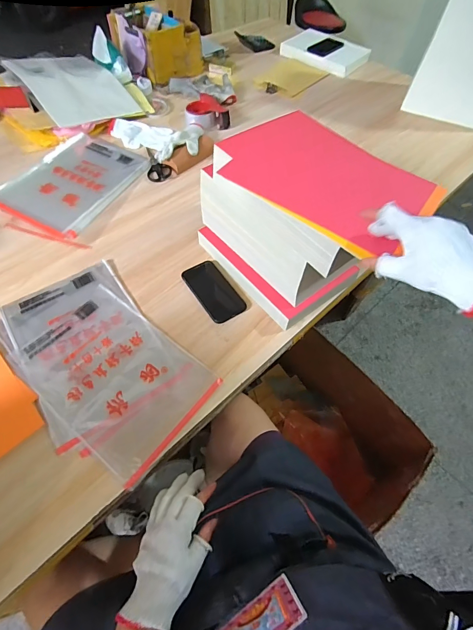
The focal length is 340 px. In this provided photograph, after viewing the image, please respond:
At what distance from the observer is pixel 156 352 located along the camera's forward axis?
626 mm

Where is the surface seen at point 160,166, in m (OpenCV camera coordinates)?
(-0.202, -0.396, 0.902)

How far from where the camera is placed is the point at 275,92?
1.195m

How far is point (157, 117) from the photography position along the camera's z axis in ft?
3.514

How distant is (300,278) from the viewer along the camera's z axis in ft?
1.932

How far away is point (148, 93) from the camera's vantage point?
1126 millimetres

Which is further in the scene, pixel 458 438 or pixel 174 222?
pixel 458 438

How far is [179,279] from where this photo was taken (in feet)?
2.354

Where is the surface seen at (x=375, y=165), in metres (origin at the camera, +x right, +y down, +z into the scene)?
(0.223, -0.239, 0.542)

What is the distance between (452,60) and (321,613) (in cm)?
141.2

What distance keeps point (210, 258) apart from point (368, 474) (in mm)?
916

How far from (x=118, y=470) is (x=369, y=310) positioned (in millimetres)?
1464

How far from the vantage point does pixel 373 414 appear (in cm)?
103.2

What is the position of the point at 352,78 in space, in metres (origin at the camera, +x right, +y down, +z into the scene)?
(0.445, -0.905, 1.297)

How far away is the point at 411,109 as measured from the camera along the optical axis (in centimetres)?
116.5

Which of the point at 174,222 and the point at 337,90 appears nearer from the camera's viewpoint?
the point at 174,222

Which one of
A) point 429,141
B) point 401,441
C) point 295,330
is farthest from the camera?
point 429,141

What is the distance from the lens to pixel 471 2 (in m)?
0.941

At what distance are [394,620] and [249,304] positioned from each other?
52.6cm

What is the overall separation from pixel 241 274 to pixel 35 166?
25.28 inches

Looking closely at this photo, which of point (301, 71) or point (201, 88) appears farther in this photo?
point (301, 71)

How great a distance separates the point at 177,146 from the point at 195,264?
38.8cm

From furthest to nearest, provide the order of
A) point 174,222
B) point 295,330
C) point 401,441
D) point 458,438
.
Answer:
point 458,438
point 401,441
point 174,222
point 295,330
